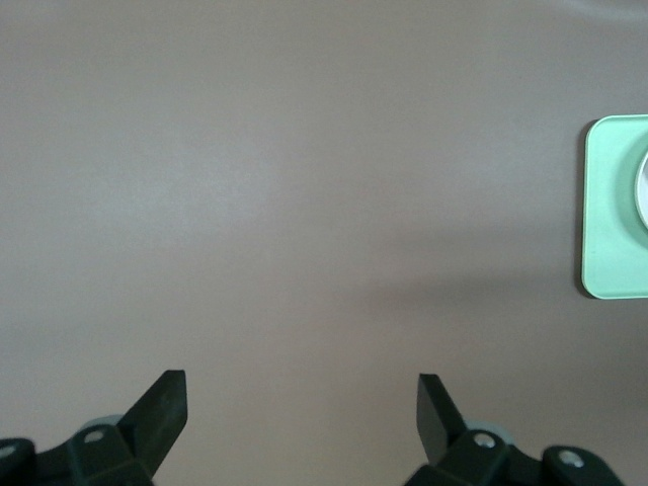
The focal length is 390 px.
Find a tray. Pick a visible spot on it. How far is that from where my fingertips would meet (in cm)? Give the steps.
Where the fingertips would meet: pixel (302, 395), depth ≈ 16.4 cm
Tray: pixel (615, 233), depth ≈ 57.4 cm
Forward = object depth - fingertip depth = 57.4 - 16.4 = 41.0 cm
Right of the fingertips ≈ 43.6 cm
Down from the fingertips ≈ -8.3 cm
Distance = √(forward² + right² + down²) = √(41.0² + 43.6² + (-8.3)²) = 60.4 cm
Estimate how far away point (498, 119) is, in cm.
56.3
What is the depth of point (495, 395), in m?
0.594
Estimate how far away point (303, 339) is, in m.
0.585
